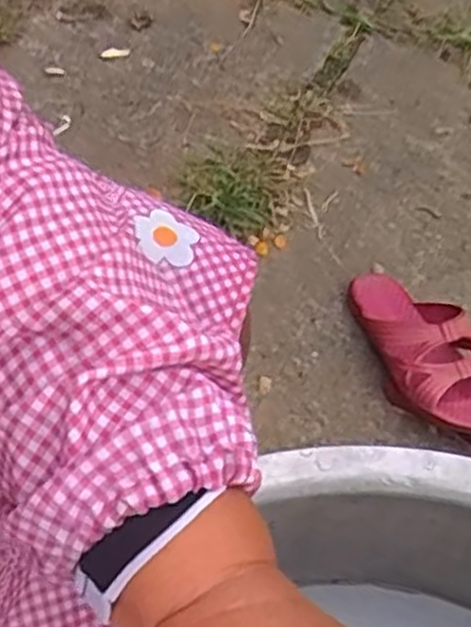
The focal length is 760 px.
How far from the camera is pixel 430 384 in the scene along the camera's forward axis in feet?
2.69

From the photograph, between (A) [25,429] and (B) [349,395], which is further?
(B) [349,395]

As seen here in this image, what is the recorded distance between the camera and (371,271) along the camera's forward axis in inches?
38.65

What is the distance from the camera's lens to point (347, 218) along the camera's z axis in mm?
1061

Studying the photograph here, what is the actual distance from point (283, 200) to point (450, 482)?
2.140 feet

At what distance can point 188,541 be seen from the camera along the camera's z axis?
8.99 inches

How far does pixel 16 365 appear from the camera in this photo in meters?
0.26

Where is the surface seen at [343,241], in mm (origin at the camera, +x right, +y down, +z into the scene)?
(144, -96, 1041)

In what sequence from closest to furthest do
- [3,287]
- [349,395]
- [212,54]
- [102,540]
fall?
[102,540], [3,287], [349,395], [212,54]

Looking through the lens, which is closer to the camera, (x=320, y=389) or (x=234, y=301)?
(x=234, y=301)

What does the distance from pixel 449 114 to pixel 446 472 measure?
85.6 cm

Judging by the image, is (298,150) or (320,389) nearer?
(320,389)

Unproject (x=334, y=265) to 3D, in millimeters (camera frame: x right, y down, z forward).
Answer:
(127, -61, 999)

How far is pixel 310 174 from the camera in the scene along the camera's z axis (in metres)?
1.09

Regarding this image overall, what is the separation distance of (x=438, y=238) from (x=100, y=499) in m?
0.86

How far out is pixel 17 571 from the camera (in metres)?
0.34

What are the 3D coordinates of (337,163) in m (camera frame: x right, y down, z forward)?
(0.145, -0.214, 1.114)

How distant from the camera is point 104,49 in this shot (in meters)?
1.24

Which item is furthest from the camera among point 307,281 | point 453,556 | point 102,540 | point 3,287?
point 307,281

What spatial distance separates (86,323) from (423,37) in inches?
46.68

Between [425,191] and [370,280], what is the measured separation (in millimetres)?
203

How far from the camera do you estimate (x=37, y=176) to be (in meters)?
0.29

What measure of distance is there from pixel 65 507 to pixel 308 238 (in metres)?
0.82
